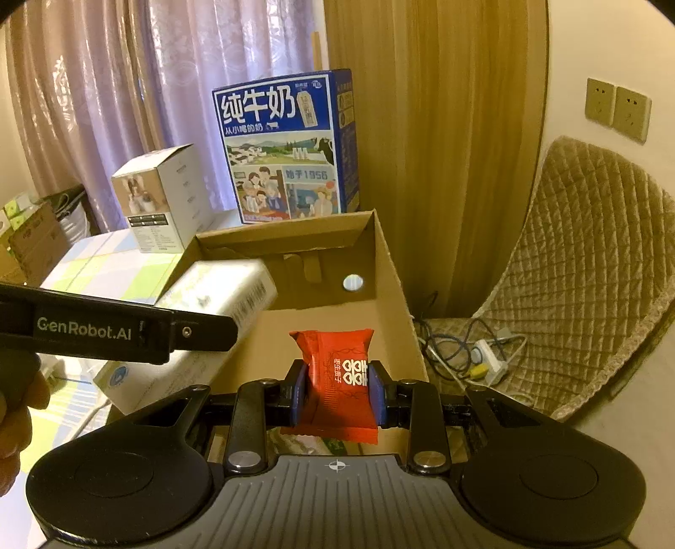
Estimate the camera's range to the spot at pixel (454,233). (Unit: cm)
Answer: 74.4 cm
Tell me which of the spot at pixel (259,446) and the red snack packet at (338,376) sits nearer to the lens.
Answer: the spot at pixel (259,446)
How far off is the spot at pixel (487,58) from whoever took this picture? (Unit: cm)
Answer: 46.0 cm
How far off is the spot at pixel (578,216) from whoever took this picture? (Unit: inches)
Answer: 17.9 in
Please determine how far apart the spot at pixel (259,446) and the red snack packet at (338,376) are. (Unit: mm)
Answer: 69 mm
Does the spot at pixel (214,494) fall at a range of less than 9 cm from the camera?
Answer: yes
